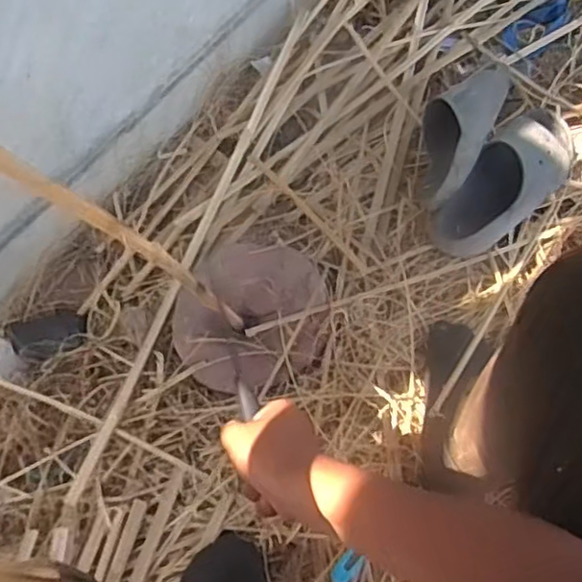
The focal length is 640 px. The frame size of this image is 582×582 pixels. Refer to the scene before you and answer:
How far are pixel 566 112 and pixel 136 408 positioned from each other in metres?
0.810

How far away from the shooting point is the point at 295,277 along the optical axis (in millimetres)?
894

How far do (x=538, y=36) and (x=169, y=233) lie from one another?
0.747 meters

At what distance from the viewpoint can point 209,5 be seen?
1.029m

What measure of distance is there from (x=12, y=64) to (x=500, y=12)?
0.830m

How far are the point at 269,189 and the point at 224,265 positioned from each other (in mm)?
166

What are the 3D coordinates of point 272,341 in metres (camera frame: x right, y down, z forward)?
(-0.022, 0.066, 0.871)

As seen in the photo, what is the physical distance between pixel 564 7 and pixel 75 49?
85.4 cm

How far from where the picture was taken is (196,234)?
1008mm

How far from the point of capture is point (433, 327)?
89.0 centimetres

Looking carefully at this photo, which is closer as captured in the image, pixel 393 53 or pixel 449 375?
pixel 449 375

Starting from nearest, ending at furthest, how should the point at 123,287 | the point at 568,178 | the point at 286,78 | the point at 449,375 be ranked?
the point at 449,375
the point at 568,178
the point at 123,287
the point at 286,78

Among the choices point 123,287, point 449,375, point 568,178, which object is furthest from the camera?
point 123,287

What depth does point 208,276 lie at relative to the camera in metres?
0.906

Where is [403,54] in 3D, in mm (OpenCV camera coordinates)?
(203, -425, 1115)

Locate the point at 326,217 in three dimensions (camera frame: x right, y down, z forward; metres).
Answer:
(0.056, -0.112, 0.972)

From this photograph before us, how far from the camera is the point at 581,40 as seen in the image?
1087 mm

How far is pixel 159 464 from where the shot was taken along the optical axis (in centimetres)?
87.5

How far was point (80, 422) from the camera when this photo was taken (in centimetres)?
95.7

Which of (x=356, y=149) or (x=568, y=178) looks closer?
(x=568, y=178)

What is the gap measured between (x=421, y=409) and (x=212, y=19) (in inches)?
27.59

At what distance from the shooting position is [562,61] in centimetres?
107.3

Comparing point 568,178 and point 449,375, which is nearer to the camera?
point 449,375
